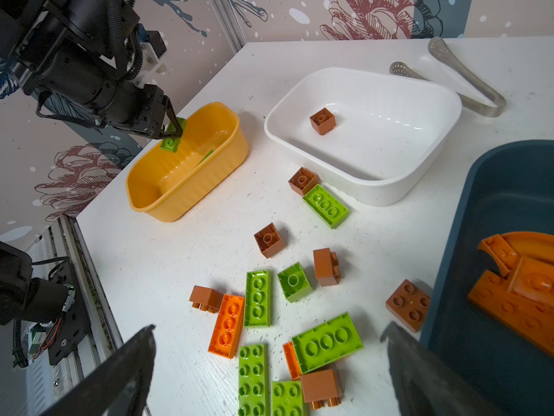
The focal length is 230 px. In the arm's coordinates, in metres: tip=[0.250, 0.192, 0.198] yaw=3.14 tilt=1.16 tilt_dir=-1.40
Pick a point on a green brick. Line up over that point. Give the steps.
Green brick: pixel (331, 340)
Where the gripper would land: (338, 370)
Error right in the picture: about -0.001 m
Error up in the picture: about 0.022 m
Picture right, in the arm's axes = (cos(yaw), sin(yaw)) = (cos(3.14), sin(3.14)) = (-1.000, 0.002)
Picture up, in the arm's axes = (-sin(yaw), cos(yaw)) = (-0.002, -1.000)
Move = error right * picture right + error up * picture up = -0.001 * (-1.000, 0.002) + 0.022 * (-0.002, -1.000) = (0.001, -0.022) m
New position = tip + move = (0.250, 0.192) + (0.001, -0.022) = (0.251, 0.170) m
Distance to move = sqrt(0.001^2 + (-0.022)^2) = 0.022 m
Already lined up (within 0.02 m)? 0.022 >= 0.02, so no
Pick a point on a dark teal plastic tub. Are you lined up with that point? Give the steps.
Dark teal plastic tub: pixel (534, 185)
Where the gripper would land: (338, 370)
Error right in the picture: about 0.220 m
Error up in the picture: about 0.135 m
Picture right, in the arm's axes = (cos(yaw), sin(yaw)) = (cos(3.14), sin(3.14)) = (-1.000, 0.002)
Picture up, in the arm's axes = (-sin(yaw), cos(yaw)) = (-0.002, -1.000)
Move = error right * picture right + error up * picture up = 0.220 * (-1.000, 0.002) + 0.135 * (-0.002, -1.000) = (-0.220, -0.135) m
New position = tip + move = (0.250, 0.192) + (-0.220, -0.135) = (0.030, 0.057) m
Distance to move = sqrt((-0.220)^2 + (-0.135)^2) = 0.258 m
Lined up (within 0.02 m)? 0.258 >= 0.02, so no
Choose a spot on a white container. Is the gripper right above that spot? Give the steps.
White container: pixel (396, 114)
Where the gripper would land: (338, 370)
Error right in the picture: about 0.142 m
Error up in the picture: about 0.294 m
Picture right, in the arm's axes = (cos(yaw), sin(yaw)) = (cos(3.14), sin(3.14)) = (-1.000, 0.002)
Picture up, in the arm's axes = (-sin(yaw), cos(yaw)) = (-0.002, -1.000)
Move = error right * picture right + error up * picture up = 0.142 * (-1.000, 0.002) + 0.294 * (-0.002, -1.000) = (-0.143, -0.294) m
New position = tip + move = (0.250, 0.192) + (-0.143, -0.294) = (0.107, -0.102) m
Distance to move = sqrt((-0.143)^2 + (-0.294)^2) = 0.327 m
Lined up (within 0.02 m)? 0.327 >= 0.02, so no
